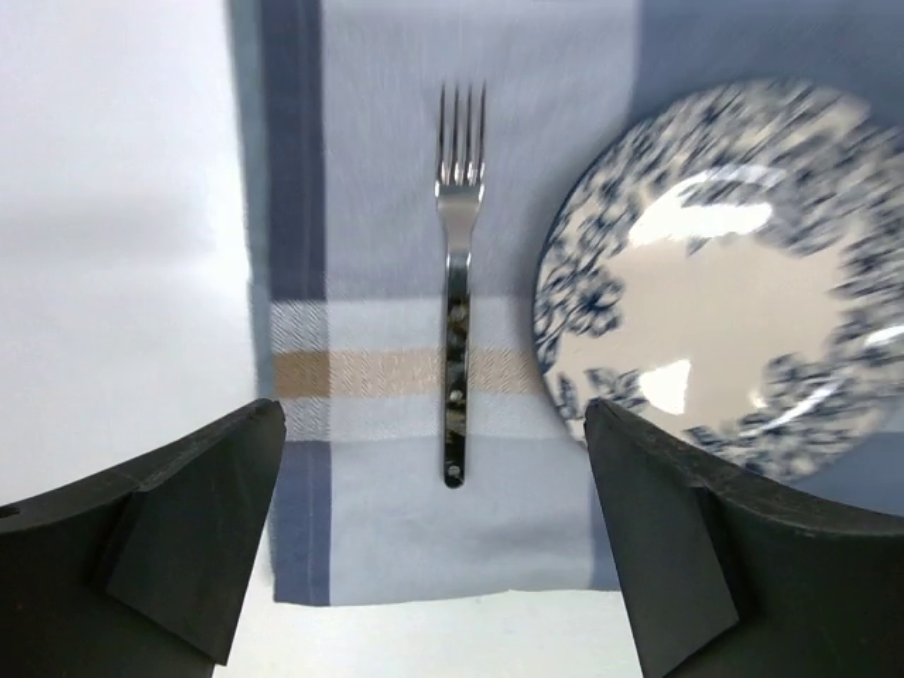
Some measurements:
(1) What forward distance along the approach axis separates the fingertips from the fork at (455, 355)?
Solution: around 104 millimeters
(2) Estimate the left/right move needed to align the gripper with the fork.
Solution: 6 millimeters to the right
